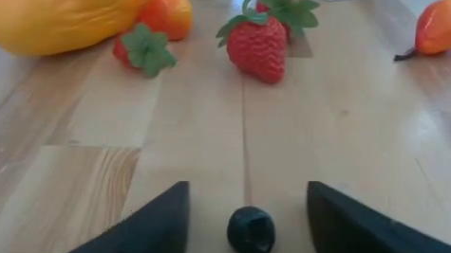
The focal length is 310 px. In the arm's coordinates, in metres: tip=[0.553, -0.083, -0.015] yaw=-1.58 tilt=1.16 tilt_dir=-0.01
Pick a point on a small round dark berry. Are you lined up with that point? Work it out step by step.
Small round dark berry: pixel (250, 232)
Spot straight below the gripper: (252, 204)
Gap right in the image ≈ -0.002 m
Gap up in the image ≈ -0.016 m
Image right, in the arm's axes = (cos(yaw), sin(yaw)) = (cos(-1.58), sin(-1.58)) = (-0.009, -1.000)
Image up, in the arm's axes = (-sin(yaw), cos(yaw)) = (1.000, -0.009)
Move = gap right * image right + gap up * image up = -0.002 * (-0.009, -1.000) + (-0.016) * (1.000, -0.009) = (-0.016, 0.002) m
New position = tip + move = (0.553, -0.083) + (-0.016, 0.002) = (0.537, -0.081) m
Length of the move = sqrt((-0.016)^2 + 0.002^2) = 0.016 m
Lined up (within 0.02 m)? 0.016 < 0.02, so yes
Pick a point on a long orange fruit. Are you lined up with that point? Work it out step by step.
Long orange fruit: pixel (63, 9)
Spot straight below the gripper: (252, 204)
Gap right in the image ≈ -0.095 m
Gap up in the image ≈ 0.100 m
Image right, in the arm's axes = (cos(yaw), sin(yaw)) = (cos(-1.58), sin(-1.58)) = (-0.009, -1.000)
Image up, in the arm's axes = (-sin(yaw), cos(yaw)) = (1.000, -0.009)
Move = gap right * image right + gap up * image up = -0.095 * (-0.009, -1.000) + 0.100 * (1.000, -0.009) = (0.101, 0.094) m
New position = tip + move = (0.553, -0.083) + (0.101, 0.094) = (0.654, 0.011) m
Length of the move = sqrt(0.101^2 + 0.094^2) = 0.138 m
Lined up (within 0.02 m)? 0.138 >= 0.02, so no
